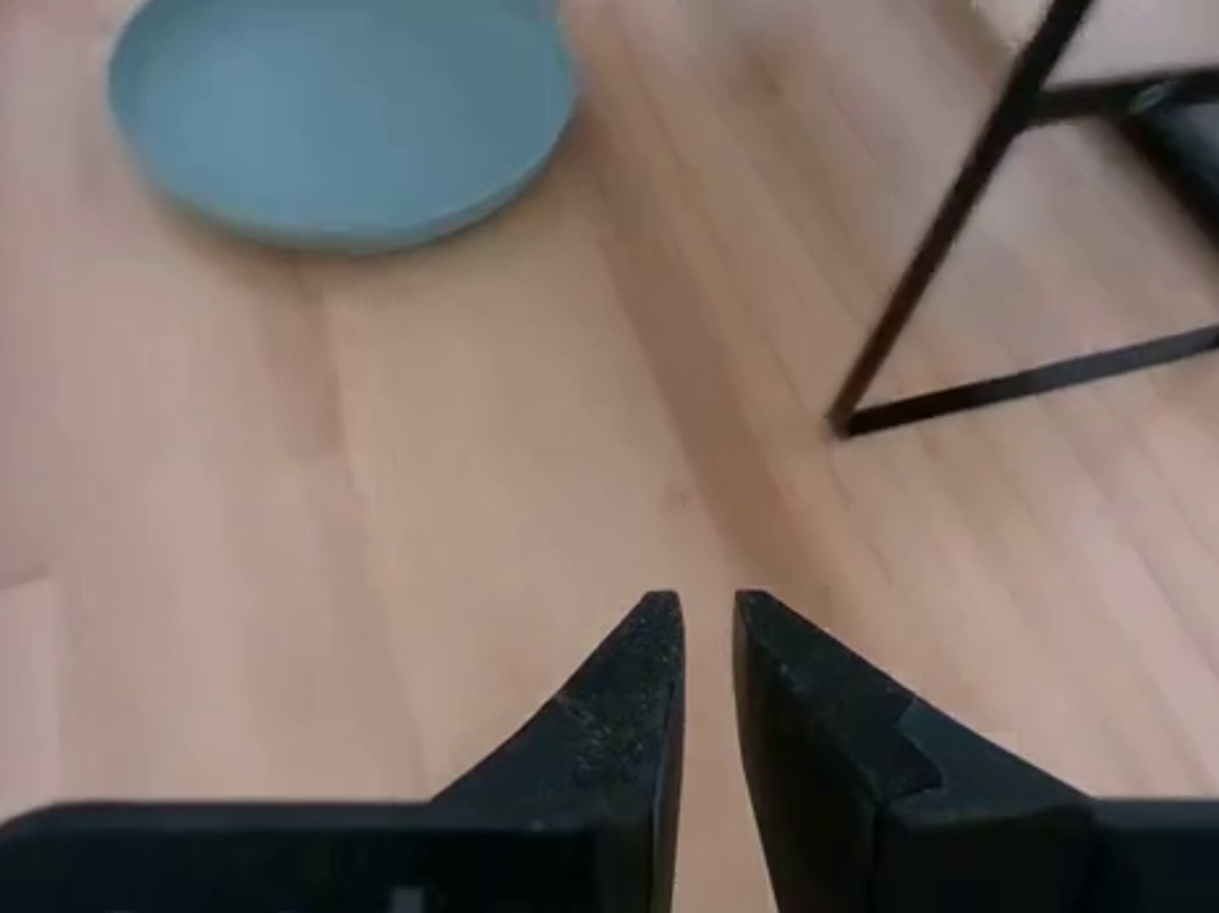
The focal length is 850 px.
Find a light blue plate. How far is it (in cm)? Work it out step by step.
Pixel: (341, 121)
Edge pixels: (119, 126), (563, 126)
Size in the image = 563 − 119 = 444 px
Real size ≈ 17.3 cm
Depth = focal length × real size ÷ size in the image = 850 × 17.3 ÷ 444 = 33.1 cm
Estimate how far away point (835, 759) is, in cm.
6.8
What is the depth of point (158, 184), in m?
0.31
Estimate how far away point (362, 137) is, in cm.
34.8
